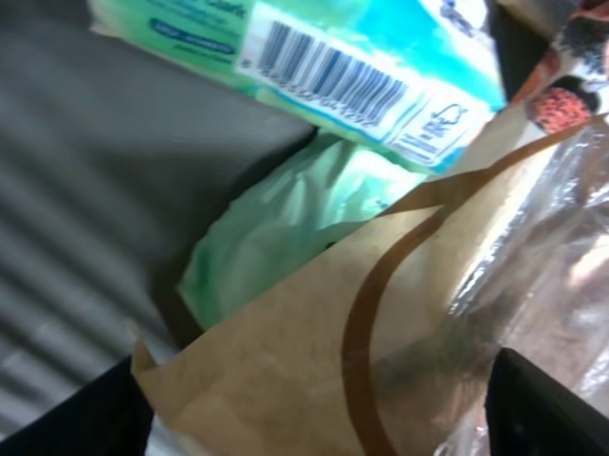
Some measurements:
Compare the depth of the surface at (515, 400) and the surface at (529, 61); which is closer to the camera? the surface at (515, 400)
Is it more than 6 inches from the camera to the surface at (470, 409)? nope
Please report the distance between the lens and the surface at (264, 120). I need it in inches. approximately 4.7 inches
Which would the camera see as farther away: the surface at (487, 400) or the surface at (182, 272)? the surface at (182, 272)
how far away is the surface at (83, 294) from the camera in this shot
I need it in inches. approximately 4.8 inches
